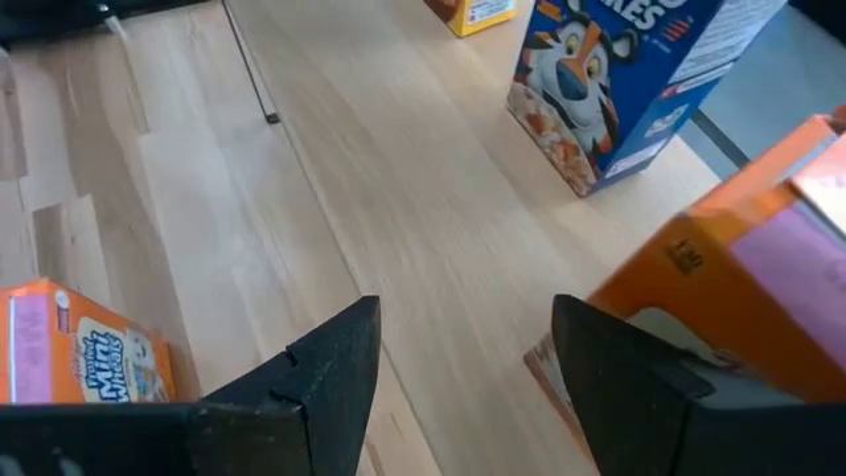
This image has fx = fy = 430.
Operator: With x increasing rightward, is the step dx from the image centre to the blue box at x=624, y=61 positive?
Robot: Yes.
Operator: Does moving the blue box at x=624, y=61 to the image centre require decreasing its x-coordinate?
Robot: Yes.
